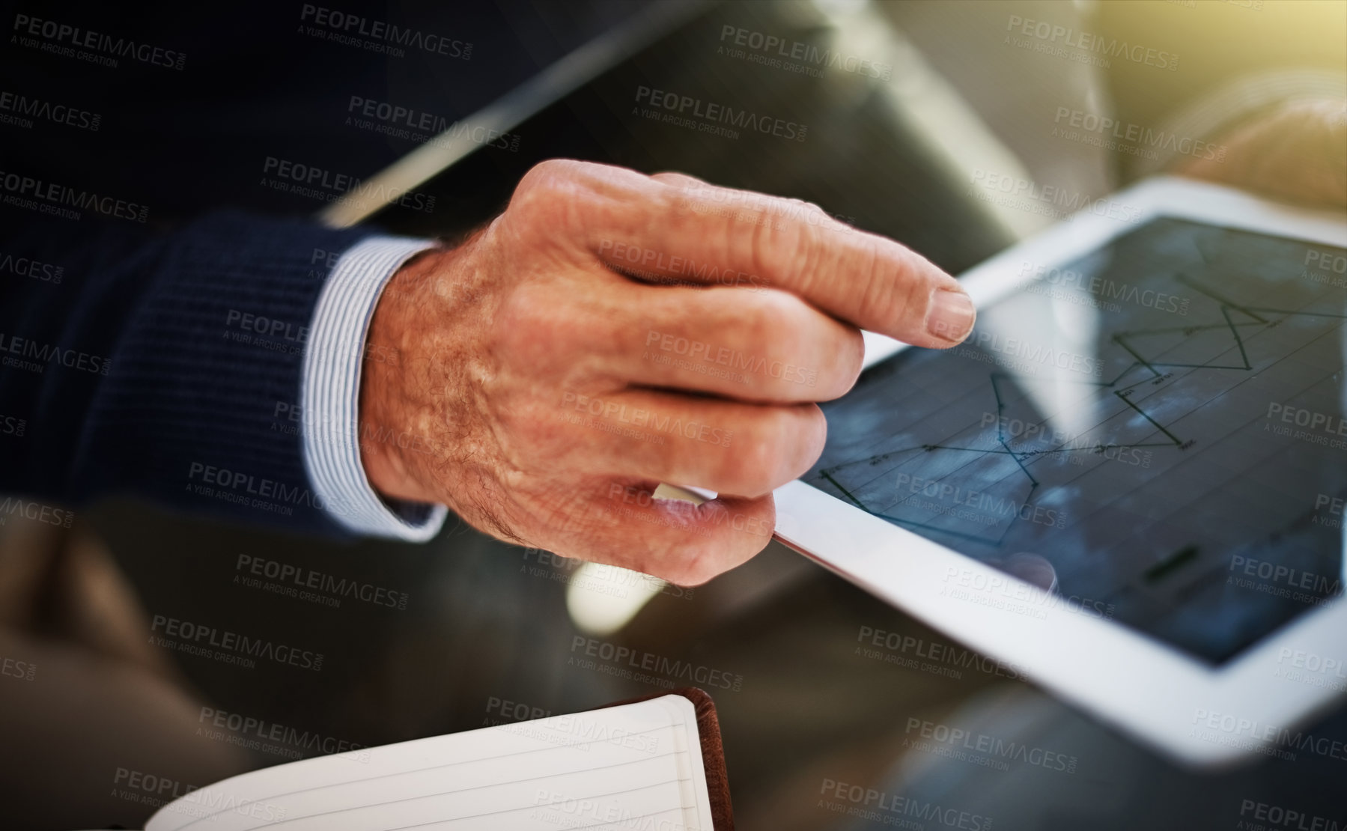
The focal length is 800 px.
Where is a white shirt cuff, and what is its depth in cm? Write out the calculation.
Location: (344, 394)
Edge pixels: (349, 251), (357, 531)
Size in pixels = sqrt((357 - 349)**2 + (531 - 251)**2) = 280 px
Real size ~ 7.8 cm
Distance from the camera = focal length * real size / size in pixels = 800 * 7.8 / 280 = 22.3 cm
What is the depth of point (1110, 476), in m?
0.197
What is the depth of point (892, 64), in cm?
22.7
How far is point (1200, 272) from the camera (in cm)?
20.5
